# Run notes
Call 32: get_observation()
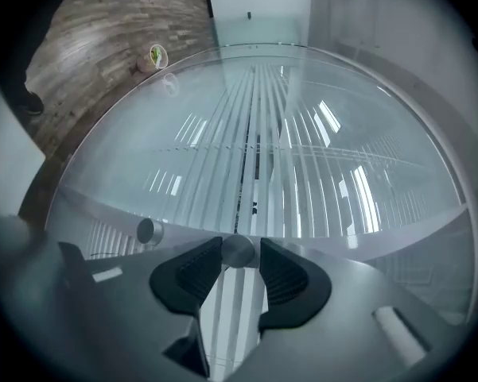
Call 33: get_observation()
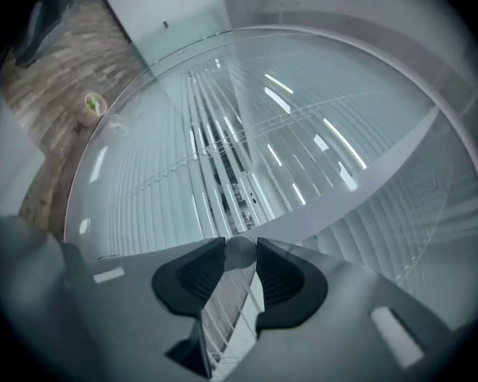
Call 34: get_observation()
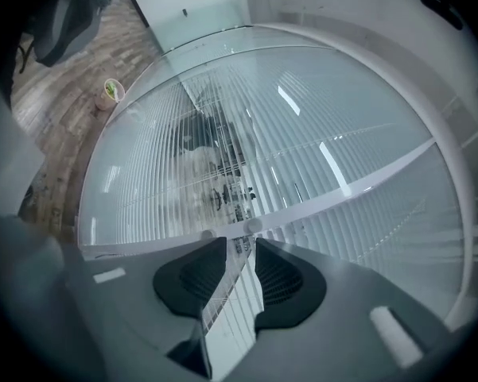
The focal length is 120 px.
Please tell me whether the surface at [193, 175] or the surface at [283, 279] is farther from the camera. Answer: The surface at [193, 175] is further away.
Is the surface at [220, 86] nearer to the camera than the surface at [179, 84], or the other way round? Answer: It's the surface at [220, 86].
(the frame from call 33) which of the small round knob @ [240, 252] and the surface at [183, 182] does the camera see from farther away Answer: It would be the surface at [183, 182].
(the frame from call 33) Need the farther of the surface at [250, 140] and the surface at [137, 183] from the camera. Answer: The surface at [137, 183], by depth.
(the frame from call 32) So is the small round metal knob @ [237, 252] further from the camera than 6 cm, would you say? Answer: yes
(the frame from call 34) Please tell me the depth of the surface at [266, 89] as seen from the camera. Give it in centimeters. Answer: 36.7 cm from the camera.
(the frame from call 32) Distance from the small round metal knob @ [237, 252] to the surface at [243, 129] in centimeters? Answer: roughly 22.3 cm
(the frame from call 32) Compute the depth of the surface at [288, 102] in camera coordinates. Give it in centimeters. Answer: It's about 25.9 cm away.
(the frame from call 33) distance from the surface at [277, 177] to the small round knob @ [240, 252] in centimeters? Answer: roughly 10.8 cm
